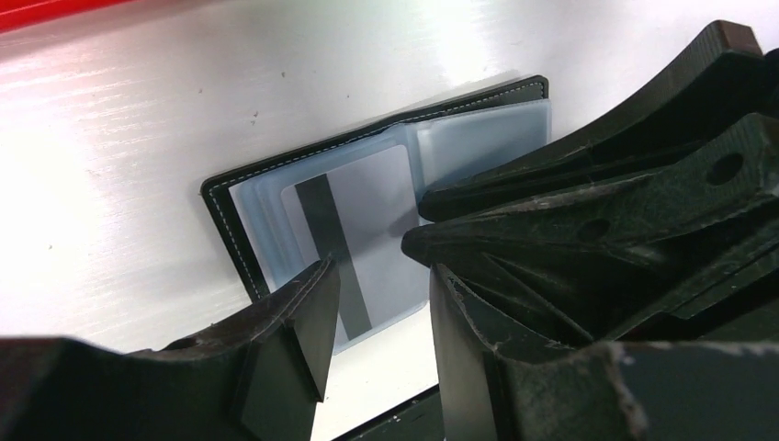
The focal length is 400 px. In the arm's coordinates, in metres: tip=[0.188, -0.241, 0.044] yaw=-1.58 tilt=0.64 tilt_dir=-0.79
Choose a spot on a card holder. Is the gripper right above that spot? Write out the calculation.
Card holder: pixel (320, 201)
Going straight down, the gripper lands at: (354, 238)
Offset right in the image ≈ -0.014 m
Offset up in the image ≈ 0.020 m
Image right, in the arm's axes = (cos(yaw), sin(yaw)) = (cos(-1.58), sin(-1.58)) = (-0.009, -1.000)
Image up, in the arm's axes = (-sin(yaw), cos(yaw)) = (1.000, -0.009)
Move = offset right · image right + offset up · image up = -0.014 · (-0.009, -1.000) + 0.020 · (1.000, -0.009) = (0.020, 0.014) m
Goal = tip + move = (0.188, -0.241) + (0.020, 0.014) = (0.208, -0.227) m
Length of the move = √(0.020² + 0.014²) = 0.024 m
Lined up (within 0.02 m)? 0.024 ≥ 0.02, so no
